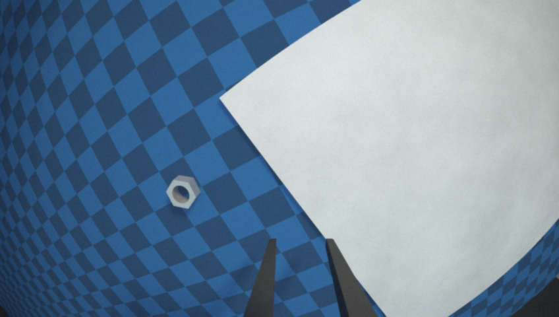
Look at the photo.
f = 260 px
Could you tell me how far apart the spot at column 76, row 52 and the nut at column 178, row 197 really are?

12.1 centimetres.

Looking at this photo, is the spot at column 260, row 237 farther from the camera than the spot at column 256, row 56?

Yes.

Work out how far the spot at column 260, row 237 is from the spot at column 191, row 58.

11.0 centimetres.

